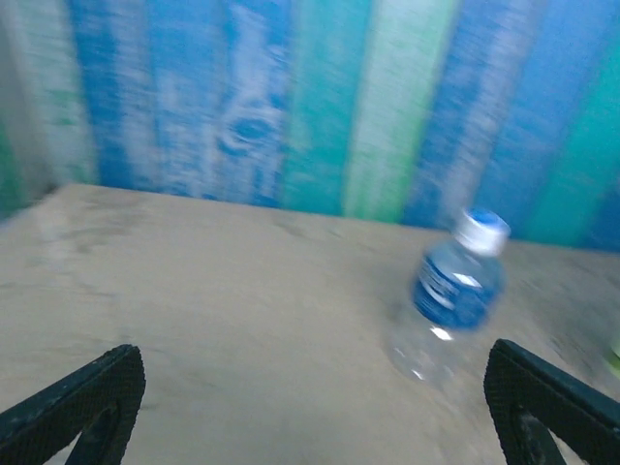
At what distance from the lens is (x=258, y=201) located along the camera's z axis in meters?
0.589

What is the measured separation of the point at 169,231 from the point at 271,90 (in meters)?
0.230

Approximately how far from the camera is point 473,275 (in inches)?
11.15

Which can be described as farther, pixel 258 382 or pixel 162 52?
pixel 162 52

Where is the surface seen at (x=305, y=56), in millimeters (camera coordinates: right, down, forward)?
(-8, -225, 481)

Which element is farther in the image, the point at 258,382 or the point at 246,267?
the point at 246,267

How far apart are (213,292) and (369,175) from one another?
28.4cm

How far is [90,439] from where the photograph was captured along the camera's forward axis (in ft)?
0.260

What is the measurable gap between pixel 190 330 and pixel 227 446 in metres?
0.118

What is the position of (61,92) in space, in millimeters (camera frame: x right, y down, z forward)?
(-348, -195, 520)

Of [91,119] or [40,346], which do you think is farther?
[91,119]

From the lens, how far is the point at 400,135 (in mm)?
525

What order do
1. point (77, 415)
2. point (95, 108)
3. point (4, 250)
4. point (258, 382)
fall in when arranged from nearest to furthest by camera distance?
point (77, 415), point (258, 382), point (4, 250), point (95, 108)

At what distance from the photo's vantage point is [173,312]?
0.378 m

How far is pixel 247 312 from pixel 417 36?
0.384m

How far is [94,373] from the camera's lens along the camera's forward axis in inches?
2.98

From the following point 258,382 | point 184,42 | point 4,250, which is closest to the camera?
point 258,382

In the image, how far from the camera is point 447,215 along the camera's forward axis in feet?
1.906

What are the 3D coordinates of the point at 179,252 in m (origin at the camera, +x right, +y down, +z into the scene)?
(-0.160, 0.023, 0.458)

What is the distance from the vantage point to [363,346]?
370 millimetres

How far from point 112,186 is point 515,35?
23.61 inches

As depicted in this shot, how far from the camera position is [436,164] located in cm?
54.1

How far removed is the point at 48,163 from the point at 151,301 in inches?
13.76
